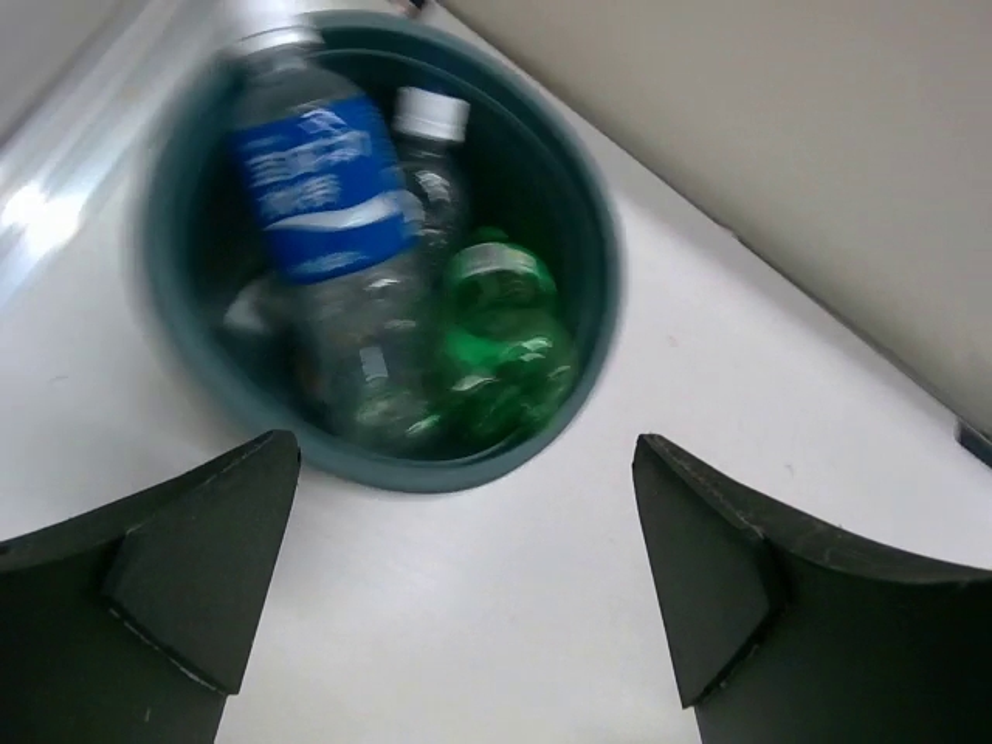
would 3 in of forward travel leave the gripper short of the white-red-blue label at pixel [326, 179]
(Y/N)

Y

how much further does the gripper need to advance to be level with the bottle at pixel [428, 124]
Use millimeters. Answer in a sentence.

To be level with the bottle at pixel [428, 124], the gripper must still advance 224 mm.

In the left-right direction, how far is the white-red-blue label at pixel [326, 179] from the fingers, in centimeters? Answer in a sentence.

The TCP must translate sideways to align with the white-red-blue label at pixel [326, 179], by 6.3 cm left.

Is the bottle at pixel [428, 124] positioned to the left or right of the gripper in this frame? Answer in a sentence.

In the photo, the bottle at pixel [428, 124] is found to the left of the gripper.

